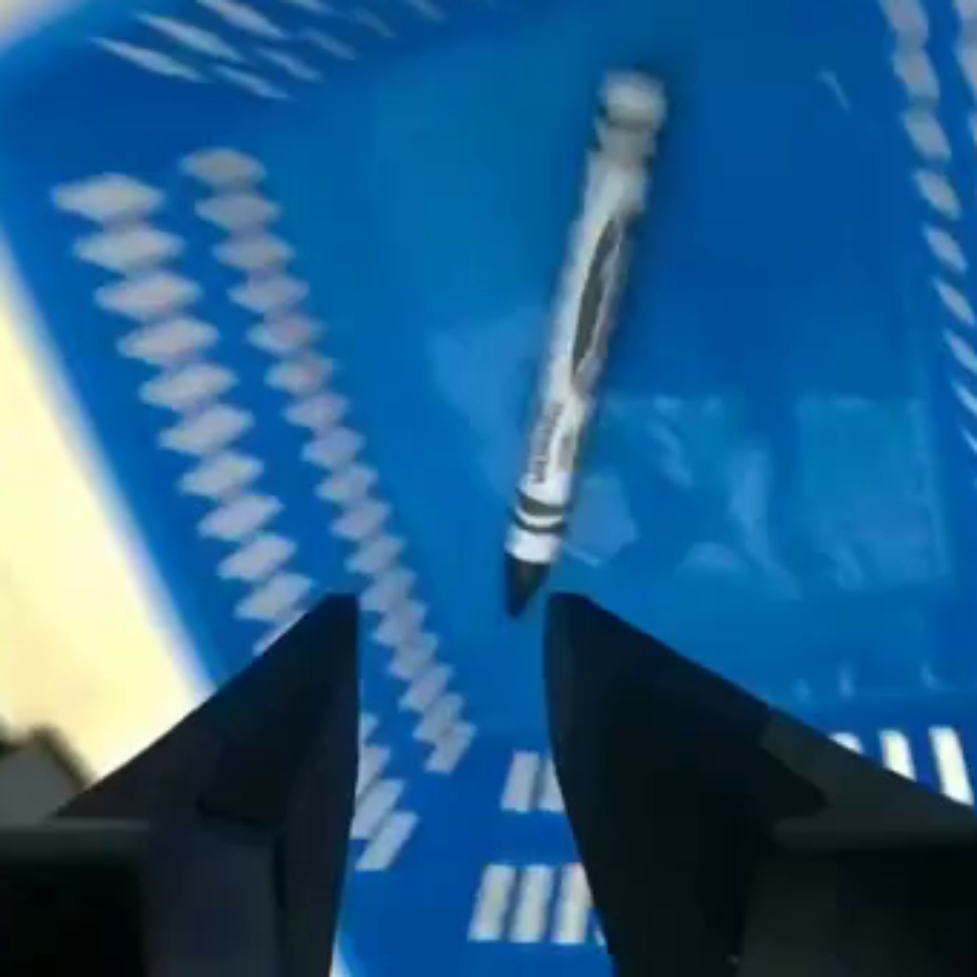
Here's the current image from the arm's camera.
> Give the two-axis move, ignoring depth, that centers the gripper on the blue basket at pixel (x=279, y=136). In cm, please. Return JSON. Count left and up as positive.
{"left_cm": 2.5, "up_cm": 5.3}
> If the hand keeps moving straight where it points, how far until the fingertips are level with the blue basket at pixel (x=279, y=136)? In cm, please. Return JSON.
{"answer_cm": 6.6}
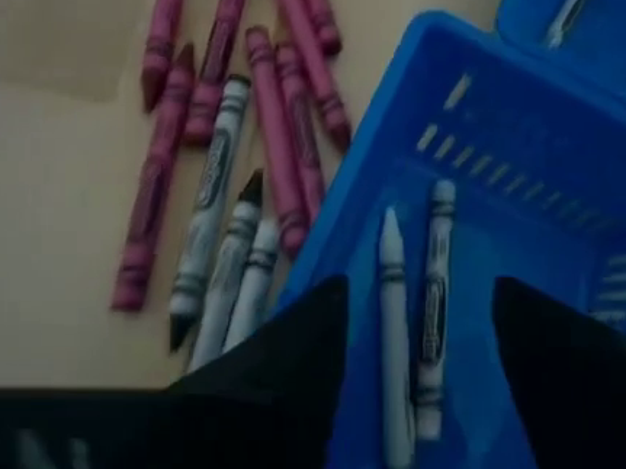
> Give the two-axis move, ignoring depth, that centers the gripper on the blue basket at pixel (x=606, y=214). In cm, please. Return JSON. Use signs: + is left and up.
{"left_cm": -6.8, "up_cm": 0.1}
> If the hand keeps moving straight where it points, how far until the fingertips are level with the pink crayon at pixel (x=206, y=98)? In cm, please. Return JSON.
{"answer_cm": 6.4}
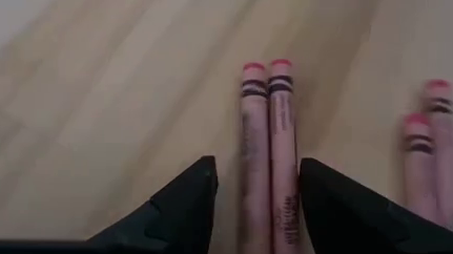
> Give the two-axis move, ignoring depth, that centers the gripper on the pink crayon at pixel (x=258, y=251). In cm, please. Return JSON. Use signs: + is left and up.
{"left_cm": 0.1, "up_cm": -1.6}
> If the hand keeps moving straight where it points, how far until the fingertips are level with the magenta crayon at pixel (x=418, y=144)? In cm, please. Return JSON.
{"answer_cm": 1.3}
